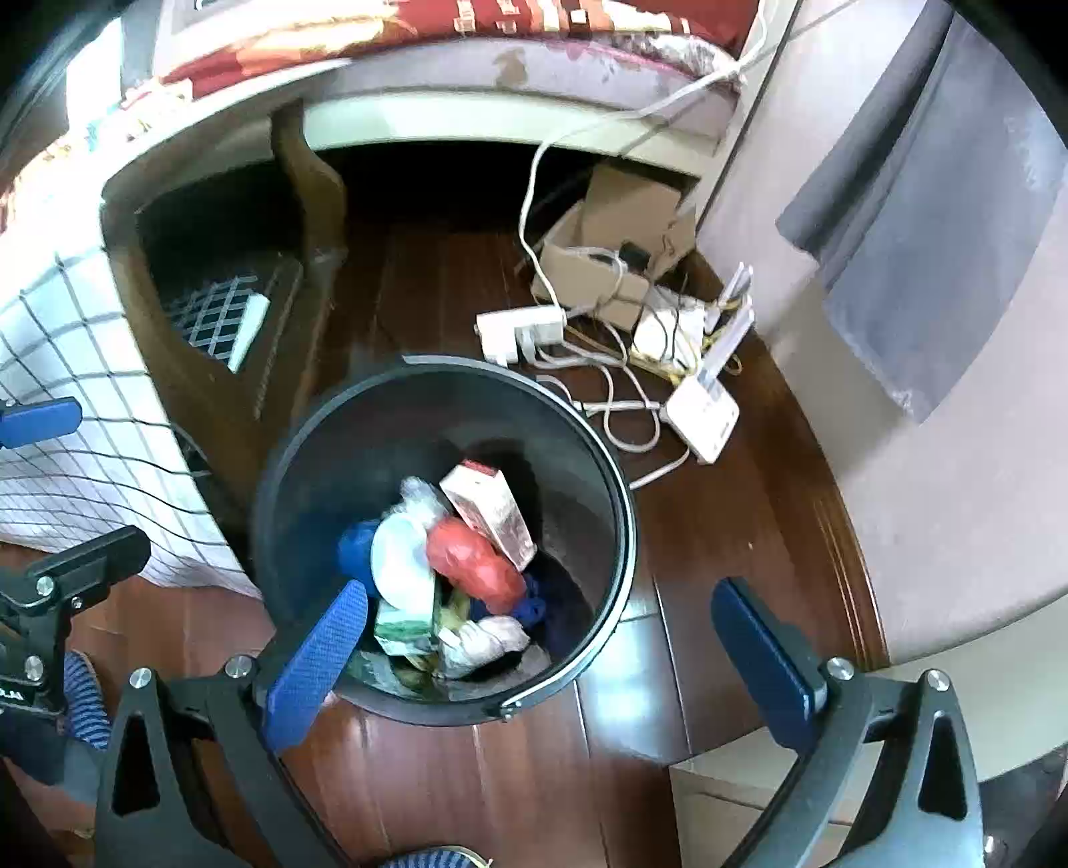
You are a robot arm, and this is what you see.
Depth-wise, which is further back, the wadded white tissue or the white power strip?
The white power strip
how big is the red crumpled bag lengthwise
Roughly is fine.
10 cm
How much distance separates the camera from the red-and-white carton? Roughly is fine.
35 cm
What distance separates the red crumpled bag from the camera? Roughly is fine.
36 cm
